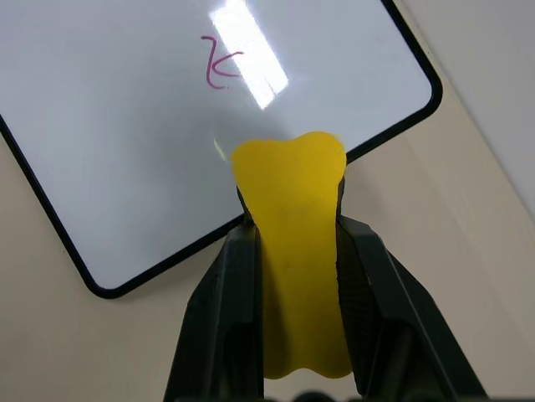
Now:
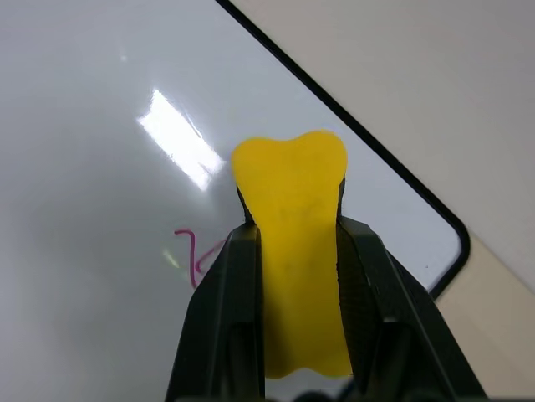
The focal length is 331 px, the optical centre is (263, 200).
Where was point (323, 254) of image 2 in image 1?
moved
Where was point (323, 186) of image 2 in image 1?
moved
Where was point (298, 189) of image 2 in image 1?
moved
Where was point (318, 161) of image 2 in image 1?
moved
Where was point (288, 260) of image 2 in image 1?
moved
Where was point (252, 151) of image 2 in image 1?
moved
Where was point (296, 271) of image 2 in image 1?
moved
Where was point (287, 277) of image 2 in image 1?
moved
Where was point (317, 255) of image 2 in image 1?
moved
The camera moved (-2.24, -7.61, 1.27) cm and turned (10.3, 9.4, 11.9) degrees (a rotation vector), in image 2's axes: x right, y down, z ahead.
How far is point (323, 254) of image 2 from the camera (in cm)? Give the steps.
In image 1: it moved, so can't triangulate
Depth by eye ≈ 9.1 cm
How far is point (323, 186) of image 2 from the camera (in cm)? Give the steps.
In image 1: it moved, so can't triangulate
Depth by eye ≈ 9.7 cm
